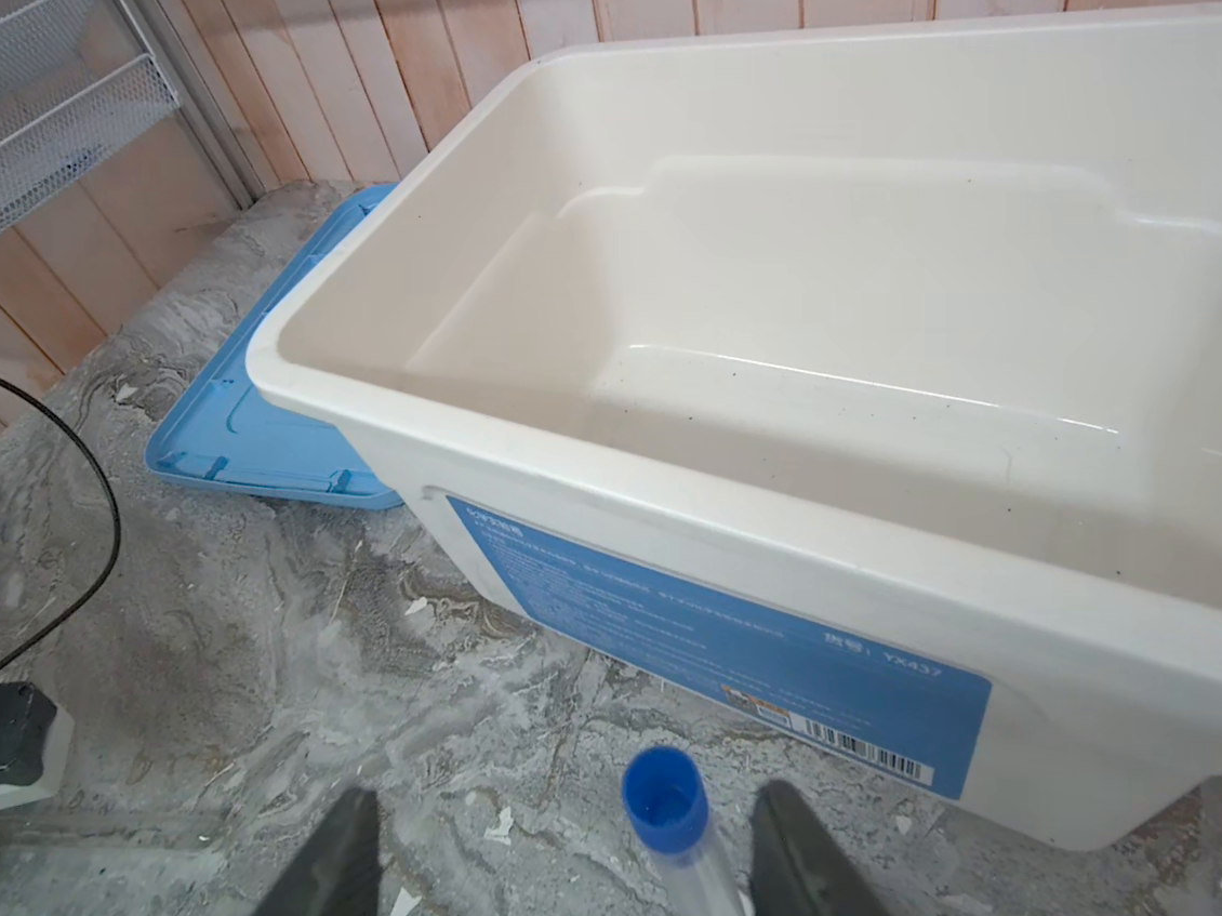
> How far is the blue cap at (660,785) from me, looking through this camera, in centimetres? Roughly is fine.
14
> I'm wondering whether the blue cap at (660,785) is less wide than 2.7 centimetres. (Y/N)
Y
